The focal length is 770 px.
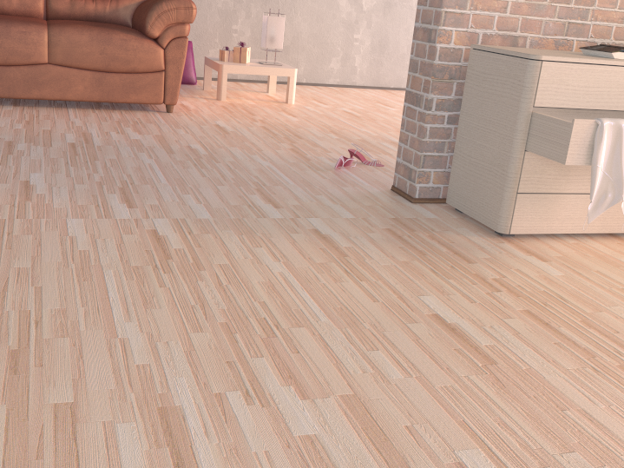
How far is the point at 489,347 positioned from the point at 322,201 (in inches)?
48.9

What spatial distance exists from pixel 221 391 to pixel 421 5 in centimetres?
198

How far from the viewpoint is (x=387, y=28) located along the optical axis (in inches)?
261

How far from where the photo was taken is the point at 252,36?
6.28m

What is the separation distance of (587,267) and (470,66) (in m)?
0.86

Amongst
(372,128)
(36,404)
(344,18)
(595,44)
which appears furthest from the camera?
(344,18)

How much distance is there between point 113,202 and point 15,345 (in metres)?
1.12

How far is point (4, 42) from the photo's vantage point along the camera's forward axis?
4.09 metres

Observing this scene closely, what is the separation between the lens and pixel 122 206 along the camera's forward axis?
8.53 ft

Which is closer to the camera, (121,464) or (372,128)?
(121,464)

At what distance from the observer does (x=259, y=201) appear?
9.29 ft

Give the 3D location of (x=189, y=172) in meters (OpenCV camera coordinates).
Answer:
(-0.50, -0.25, 3.16)

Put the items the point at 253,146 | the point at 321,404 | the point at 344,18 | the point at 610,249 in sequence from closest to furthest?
the point at 321,404 → the point at 610,249 → the point at 253,146 → the point at 344,18

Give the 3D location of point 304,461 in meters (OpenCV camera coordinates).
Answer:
(-0.01, 0.38, 1.27)

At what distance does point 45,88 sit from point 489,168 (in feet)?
8.71

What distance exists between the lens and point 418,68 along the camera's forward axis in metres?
2.97

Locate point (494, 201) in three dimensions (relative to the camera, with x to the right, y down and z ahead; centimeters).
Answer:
(63, -11, 268)

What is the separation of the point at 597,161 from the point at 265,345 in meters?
1.29

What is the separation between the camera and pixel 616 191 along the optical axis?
8.03 ft

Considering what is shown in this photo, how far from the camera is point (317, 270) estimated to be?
2.17 metres

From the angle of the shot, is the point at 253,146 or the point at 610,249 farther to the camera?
the point at 253,146

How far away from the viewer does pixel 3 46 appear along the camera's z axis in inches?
161

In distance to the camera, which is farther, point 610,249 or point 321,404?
point 610,249
